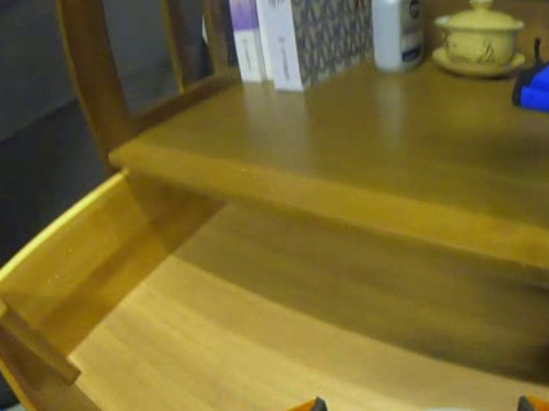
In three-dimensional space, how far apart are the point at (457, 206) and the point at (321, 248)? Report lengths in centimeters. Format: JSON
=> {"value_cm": 18.7}
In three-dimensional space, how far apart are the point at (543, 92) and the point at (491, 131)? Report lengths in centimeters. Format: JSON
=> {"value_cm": 7.3}
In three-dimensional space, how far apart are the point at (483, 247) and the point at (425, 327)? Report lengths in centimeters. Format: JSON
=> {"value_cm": 12.8}
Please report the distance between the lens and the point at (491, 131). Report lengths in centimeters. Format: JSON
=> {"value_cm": 25.1}
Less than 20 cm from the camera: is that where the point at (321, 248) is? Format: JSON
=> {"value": false}
